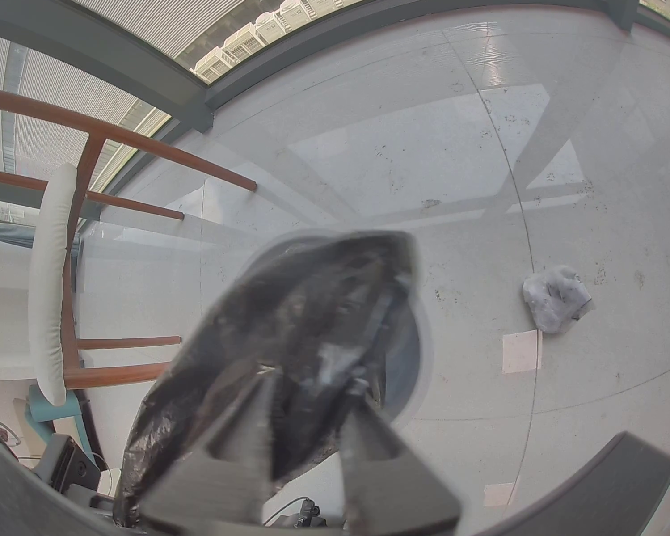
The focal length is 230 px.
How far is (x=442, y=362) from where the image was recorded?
0.38 m

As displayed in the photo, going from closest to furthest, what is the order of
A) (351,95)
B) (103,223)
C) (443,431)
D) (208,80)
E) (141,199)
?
(443,431) → (351,95) → (208,80) → (141,199) → (103,223)

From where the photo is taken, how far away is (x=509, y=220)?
0.35 meters

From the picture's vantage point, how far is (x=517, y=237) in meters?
0.34

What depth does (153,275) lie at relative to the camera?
743 mm

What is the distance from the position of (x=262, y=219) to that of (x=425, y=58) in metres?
0.56

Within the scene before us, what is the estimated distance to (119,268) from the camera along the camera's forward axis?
0.92 meters

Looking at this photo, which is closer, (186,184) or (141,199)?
(186,184)

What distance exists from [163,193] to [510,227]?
1112 millimetres

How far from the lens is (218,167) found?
44.1 cm

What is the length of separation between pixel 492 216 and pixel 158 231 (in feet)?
3.44

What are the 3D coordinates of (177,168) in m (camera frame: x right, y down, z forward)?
(-0.619, -0.393, 0.738)

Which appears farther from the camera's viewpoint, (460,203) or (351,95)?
(351,95)

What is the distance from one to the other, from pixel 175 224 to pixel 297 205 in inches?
20.53

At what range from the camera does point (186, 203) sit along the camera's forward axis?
0.69m

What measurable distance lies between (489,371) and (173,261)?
924mm

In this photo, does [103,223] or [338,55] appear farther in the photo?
[103,223]

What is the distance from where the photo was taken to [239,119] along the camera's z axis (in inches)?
24.20

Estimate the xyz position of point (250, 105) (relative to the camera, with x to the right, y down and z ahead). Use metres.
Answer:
(-0.258, -0.518, 0.602)

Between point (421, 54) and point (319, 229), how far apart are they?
1.607 feet

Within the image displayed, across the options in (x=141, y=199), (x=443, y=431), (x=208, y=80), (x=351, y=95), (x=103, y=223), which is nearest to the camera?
(x=443, y=431)

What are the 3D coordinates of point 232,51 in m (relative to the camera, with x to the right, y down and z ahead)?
(-0.313, -0.702, 0.518)

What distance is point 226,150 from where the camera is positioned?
2.056ft
